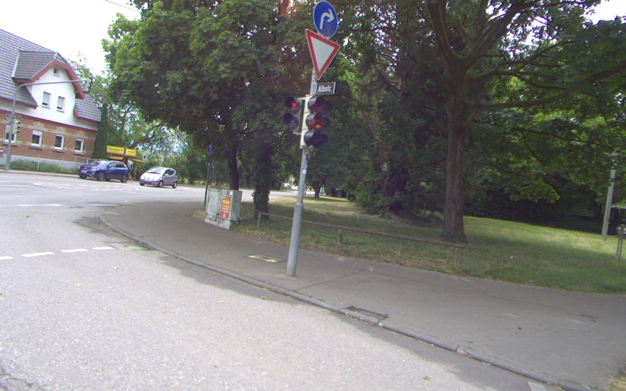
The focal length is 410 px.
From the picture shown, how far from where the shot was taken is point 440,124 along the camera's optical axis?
20501mm

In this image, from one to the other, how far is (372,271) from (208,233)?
4.61 metres

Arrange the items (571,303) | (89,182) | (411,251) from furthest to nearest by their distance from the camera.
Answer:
(89,182) → (411,251) → (571,303)

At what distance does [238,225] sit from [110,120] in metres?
36.3

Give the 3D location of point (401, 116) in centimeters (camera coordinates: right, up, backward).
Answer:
(238, 206, -1119)

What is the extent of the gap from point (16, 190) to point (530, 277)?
17.9 m

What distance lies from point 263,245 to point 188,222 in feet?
11.7

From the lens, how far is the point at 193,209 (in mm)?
16620

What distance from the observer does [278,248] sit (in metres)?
9.77

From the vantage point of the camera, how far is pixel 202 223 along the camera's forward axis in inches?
490

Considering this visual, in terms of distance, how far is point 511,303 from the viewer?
6.83 meters

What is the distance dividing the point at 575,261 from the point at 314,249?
8.20m

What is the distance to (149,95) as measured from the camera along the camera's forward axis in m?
12.1

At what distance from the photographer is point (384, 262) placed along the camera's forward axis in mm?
9413

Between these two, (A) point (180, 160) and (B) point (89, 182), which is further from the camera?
(A) point (180, 160)

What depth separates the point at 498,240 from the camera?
16.9 metres

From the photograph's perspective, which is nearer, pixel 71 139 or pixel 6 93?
pixel 6 93

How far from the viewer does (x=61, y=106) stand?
110ft

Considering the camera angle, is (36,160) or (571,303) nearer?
(571,303)

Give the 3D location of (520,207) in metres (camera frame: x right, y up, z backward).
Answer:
(19.32, -1.04, -38.66)

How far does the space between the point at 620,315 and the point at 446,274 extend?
3057 millimetres

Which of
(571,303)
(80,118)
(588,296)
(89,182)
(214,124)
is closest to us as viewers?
(571,303)

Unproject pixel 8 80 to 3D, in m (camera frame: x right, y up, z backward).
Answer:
(-22.19, 8.04, -29.74)
